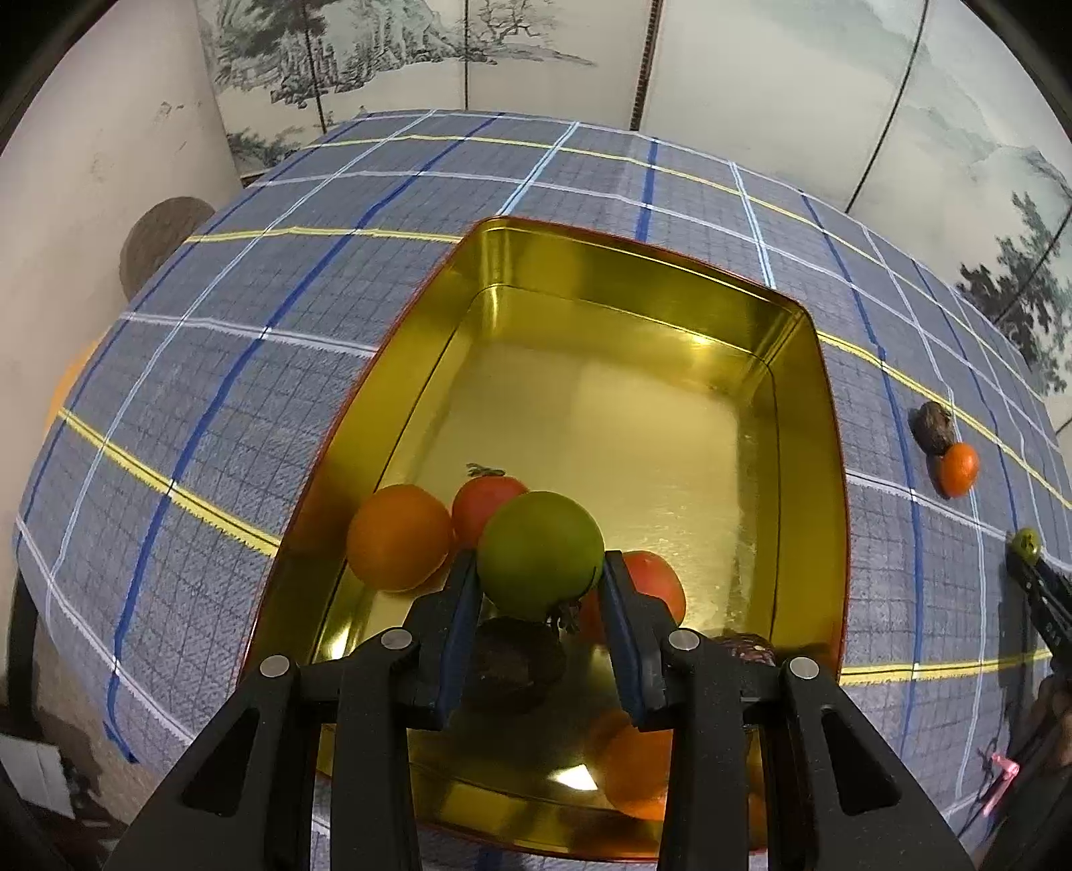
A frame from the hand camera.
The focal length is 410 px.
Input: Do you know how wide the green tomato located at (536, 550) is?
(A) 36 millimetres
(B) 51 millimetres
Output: (A)
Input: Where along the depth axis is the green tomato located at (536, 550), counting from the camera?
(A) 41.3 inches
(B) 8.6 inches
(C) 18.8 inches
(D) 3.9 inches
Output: (D)
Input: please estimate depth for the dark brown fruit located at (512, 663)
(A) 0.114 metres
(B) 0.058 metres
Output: (A)
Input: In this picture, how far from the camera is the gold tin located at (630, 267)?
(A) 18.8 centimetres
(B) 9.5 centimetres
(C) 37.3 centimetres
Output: (A)
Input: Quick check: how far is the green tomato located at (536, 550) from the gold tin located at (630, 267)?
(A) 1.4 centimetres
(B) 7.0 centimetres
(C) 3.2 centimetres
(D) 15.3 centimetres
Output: (D)
